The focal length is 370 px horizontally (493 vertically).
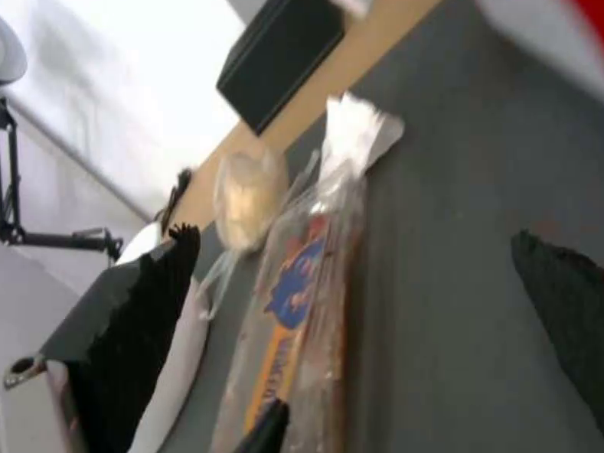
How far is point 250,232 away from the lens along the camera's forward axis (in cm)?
40.8

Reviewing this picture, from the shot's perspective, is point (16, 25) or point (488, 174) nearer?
point (488, 174)

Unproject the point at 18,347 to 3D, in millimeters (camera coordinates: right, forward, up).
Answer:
(-808, 1097, -261)

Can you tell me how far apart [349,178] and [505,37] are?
147 millimetres

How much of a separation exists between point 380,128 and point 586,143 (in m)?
0.153

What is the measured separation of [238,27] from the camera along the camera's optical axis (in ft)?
2.397

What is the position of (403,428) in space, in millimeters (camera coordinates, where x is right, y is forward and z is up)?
(55, 196, -82)

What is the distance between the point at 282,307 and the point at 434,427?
0.123 metres

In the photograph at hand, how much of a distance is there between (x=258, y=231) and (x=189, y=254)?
0.287 metres

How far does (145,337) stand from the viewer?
9.3cm

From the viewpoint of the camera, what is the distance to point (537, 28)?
171mm

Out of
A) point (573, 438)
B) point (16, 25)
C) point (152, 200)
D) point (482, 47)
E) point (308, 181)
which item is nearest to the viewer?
point (573, 438)

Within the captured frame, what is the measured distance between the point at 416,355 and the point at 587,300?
0.137m

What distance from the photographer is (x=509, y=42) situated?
0.276 meters

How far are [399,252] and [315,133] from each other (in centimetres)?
23.7

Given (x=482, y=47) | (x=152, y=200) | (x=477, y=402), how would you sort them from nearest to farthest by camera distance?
(x=477, y=402) < (x=482, y=47) < (x=152, y=200)

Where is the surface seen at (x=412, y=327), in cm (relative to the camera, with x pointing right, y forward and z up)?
(6.7, 22.2, -4.6)

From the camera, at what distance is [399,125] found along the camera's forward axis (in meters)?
0.322

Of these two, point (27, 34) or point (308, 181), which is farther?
point (27, 34)

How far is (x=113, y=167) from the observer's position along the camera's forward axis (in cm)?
100.1

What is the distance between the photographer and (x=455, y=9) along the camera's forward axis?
1.178 ft

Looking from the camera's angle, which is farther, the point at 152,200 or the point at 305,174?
the point at 152,200

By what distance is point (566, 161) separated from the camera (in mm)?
196
